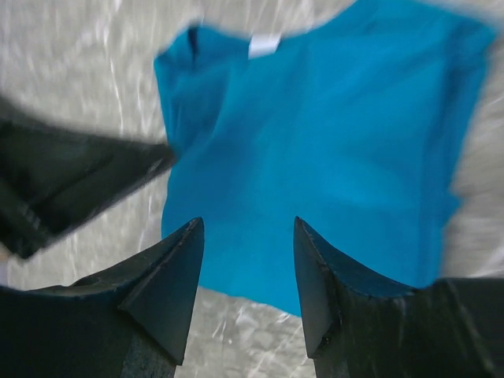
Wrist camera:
How far in the gripper's pointing direction does the soft teal-blue cloth t-shirt seen at 335,130 lie beyond the fingertips, in inches?

Roughly 3.2 inches

Is the soft teal-blue cloth t-shirt seen at 335,130 found on the right side of the jaws from the camera's view?

Yes

